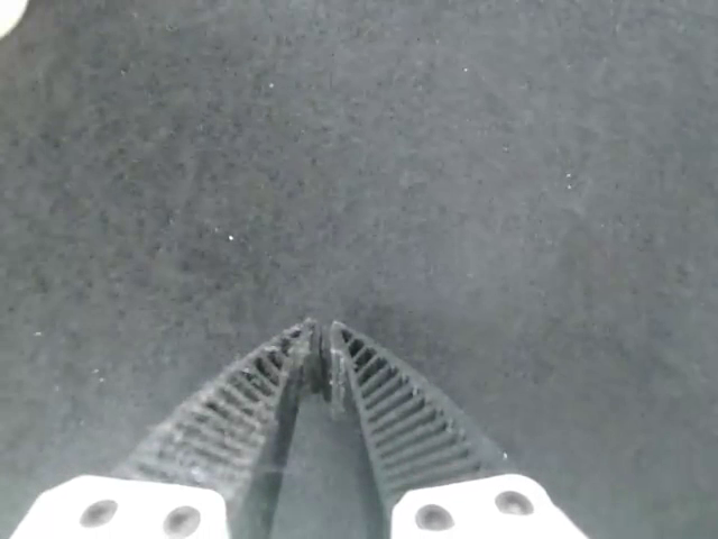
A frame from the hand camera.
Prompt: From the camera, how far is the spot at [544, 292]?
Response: Depth: 14.3 cm.

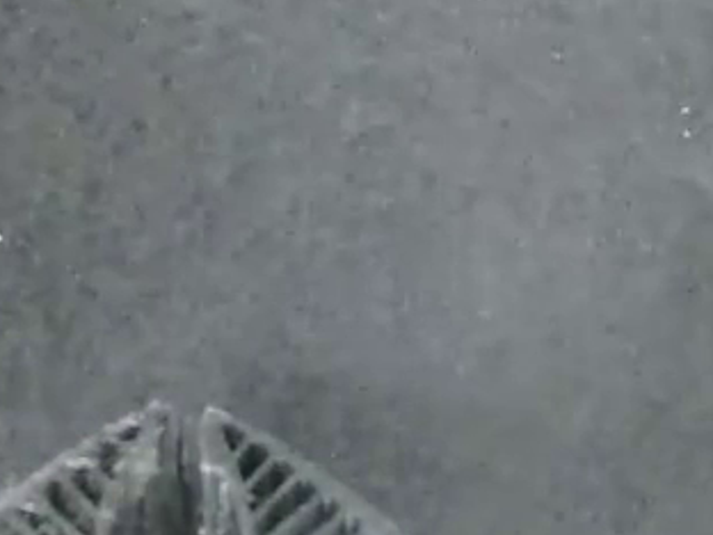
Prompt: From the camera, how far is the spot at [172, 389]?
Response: Depth: 13.6 cm.

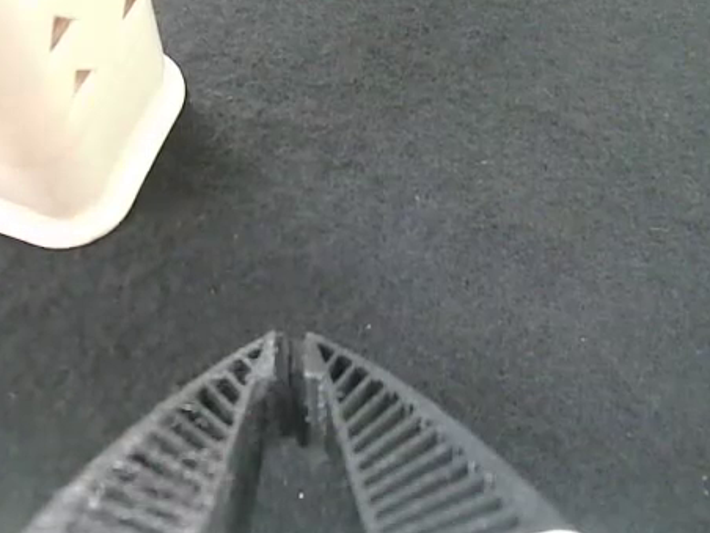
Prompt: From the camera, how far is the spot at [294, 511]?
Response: Depth: 15.7 cm.

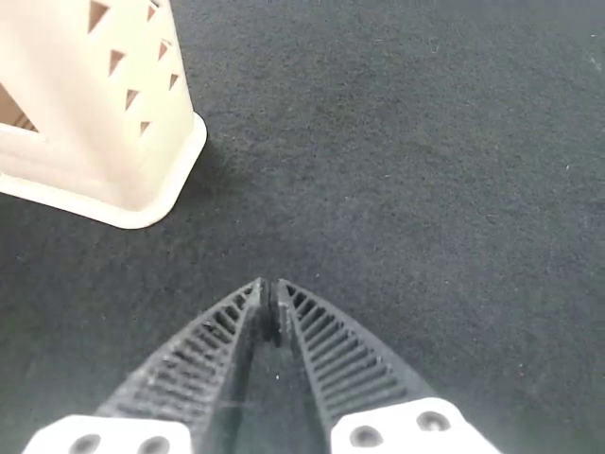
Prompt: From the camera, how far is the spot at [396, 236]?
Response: Depth: 18.7 cm.

